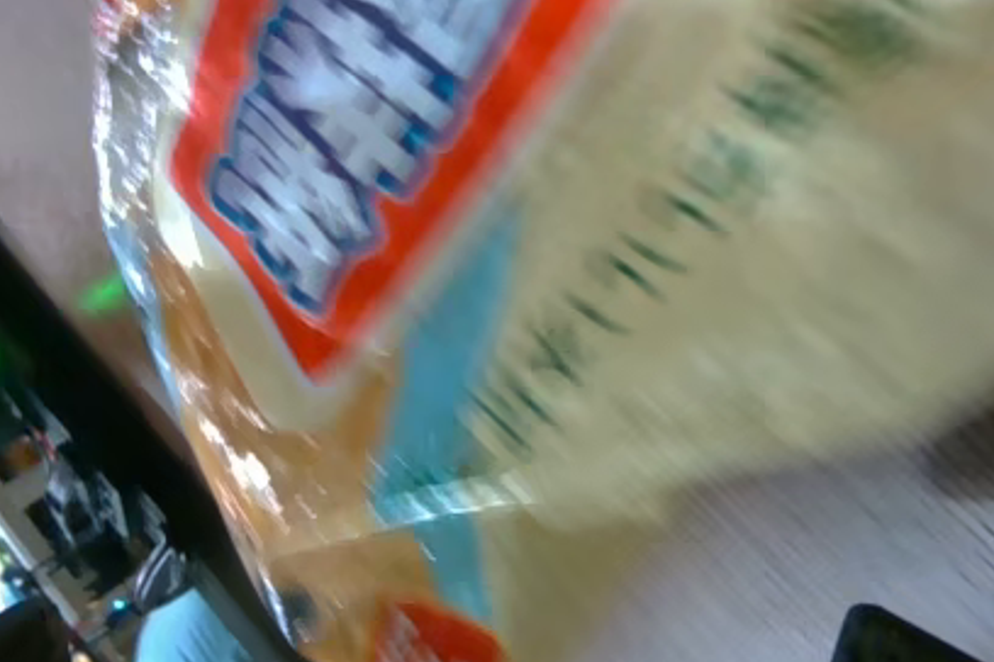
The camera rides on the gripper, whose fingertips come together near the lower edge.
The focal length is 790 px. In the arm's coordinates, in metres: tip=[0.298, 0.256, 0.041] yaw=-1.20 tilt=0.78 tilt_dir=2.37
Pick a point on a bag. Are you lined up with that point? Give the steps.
Bag: pixel (612, 208)
Spot straight below the gripper: (468, 620)
Error right in the picture ≈ 0.002 m
Error up in the picture ≈ 0.052 m
Picture right, in the arm's axes = (cos(yaw), sin(yaw)) = (cos(-1.20), sin(-1.20)) = (0.362, -0.932)
Picture up, in the arm's axes = (-sin(yaw), cos(yaw)) = (0.932, 0.362)
Move = error right * picture right + error up * picture up = 0.002 * (0.362, -0.932) + 0.052 * (0.932, 0.362) = (0.049, 0.017) m
New position = tip + move = (0.298, 0.256) + (0.049, 0.017) = (0.347, 0.273) m
Length of the move = sqrt(0.049^2 + 0.017^2) = 0.052 m
Lined up (within 0.02 m)? 0.052 >= 0.02, so no
